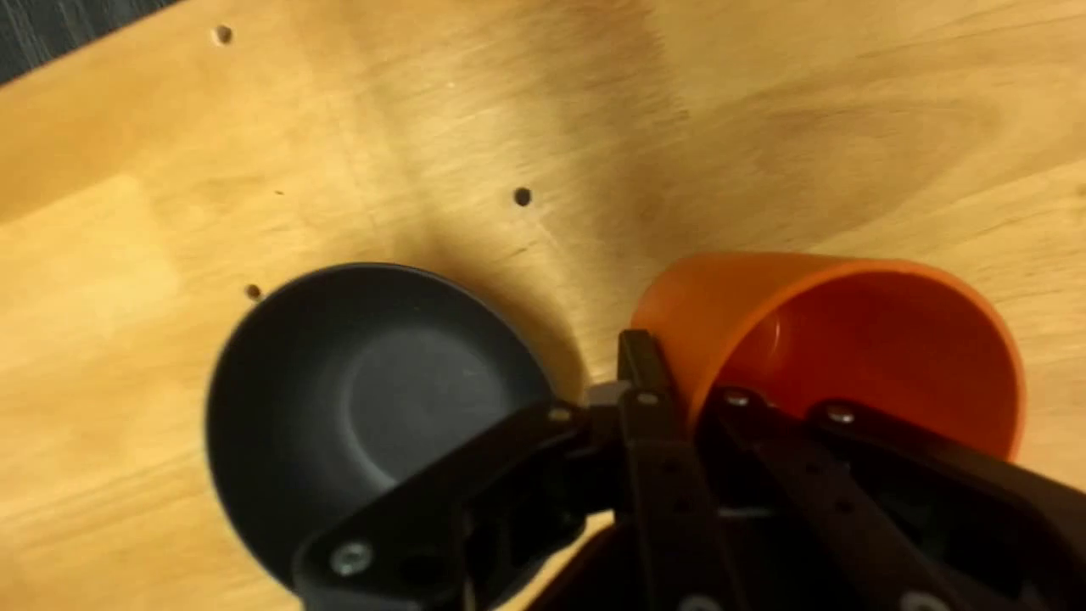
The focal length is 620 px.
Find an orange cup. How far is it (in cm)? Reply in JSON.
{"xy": [836, 343], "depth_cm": 19.8}
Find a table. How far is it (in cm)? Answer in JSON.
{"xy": [128, 279], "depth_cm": 35.4}
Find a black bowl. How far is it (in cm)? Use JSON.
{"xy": [365, 399], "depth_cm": 33.9}
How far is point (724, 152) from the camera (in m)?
0.30
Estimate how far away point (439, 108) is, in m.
0.31
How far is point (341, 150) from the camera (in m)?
0.32
